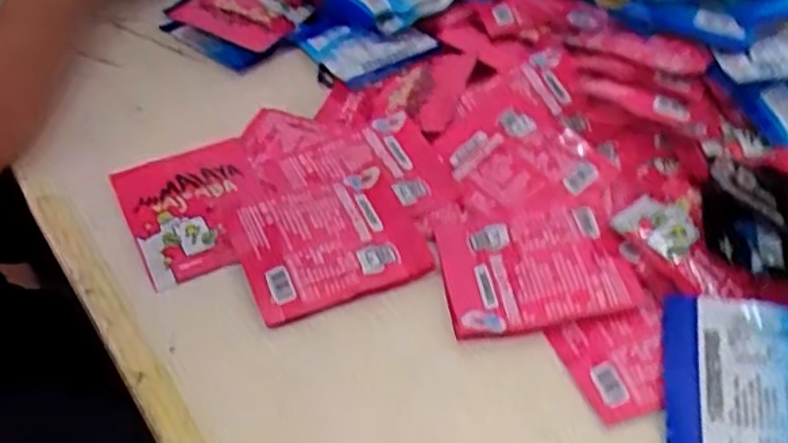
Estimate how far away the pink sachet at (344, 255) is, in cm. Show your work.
Opposite edges: (245, 278), (412, 221)
Actual size: about 11.0 cm
Apparent size = sqrt((412 - 245)^2 + (278 - 221)^2) = 176 px
Focal length: about 760 px
Depth = focal length * actual size / apparent size = 760 * 11.0 / 176 = 47.5 cm
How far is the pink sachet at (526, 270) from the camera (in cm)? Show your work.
Opposite edges: (446, 299), (630, 265)
Actual size: about 11.3 cm
Apparent size = sqrt((630 - 446)^2 + (299 - 265)^2) = 187 px
Depth = focal length * actual size / apparent size = 760 * 11.3 / 187 = 45.9 cm
